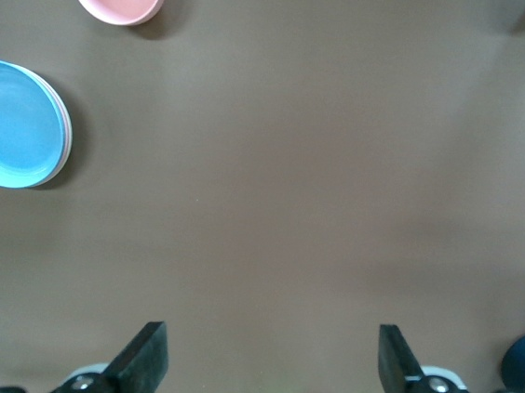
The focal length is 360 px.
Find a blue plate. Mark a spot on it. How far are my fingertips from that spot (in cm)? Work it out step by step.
Where the fingertips would meet: pixel (276, 333), depth ≈ 16.4 cm
Blue plate: pixel (29, 124), depth ≈ 59.4 cm
Forward = object depth - fingertip depth = 59.4 - 16.4 = 43.0 cm
Right of the fingertips ≈ -44.1 cm
Down from the fingertips ≈ -18.9 cm
Straight-line distance = sqrt(forward^2 + right^2 + down^2) = sqrt(43.0^2 + (-44.1)^2 + (-18.9)^2) = 64.4 cm
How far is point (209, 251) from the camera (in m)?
0.64
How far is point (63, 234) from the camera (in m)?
0.65
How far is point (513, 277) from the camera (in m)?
0.62
